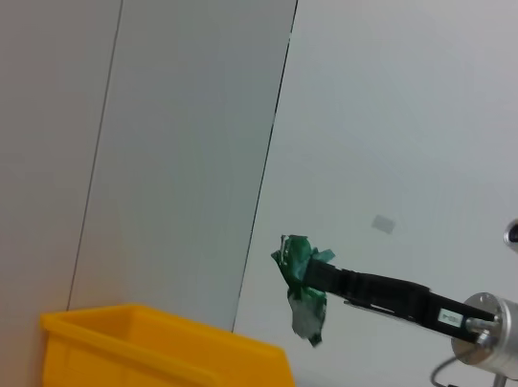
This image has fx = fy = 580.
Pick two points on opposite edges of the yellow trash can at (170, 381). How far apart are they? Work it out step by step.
Real size ≈ 22.7 cm
Edges: (43, 381), (293, 381)
Apparent size = 293 - 43 = 250 px
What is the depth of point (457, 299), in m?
0.805
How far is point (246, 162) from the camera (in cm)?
84.9
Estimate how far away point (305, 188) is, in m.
0.886
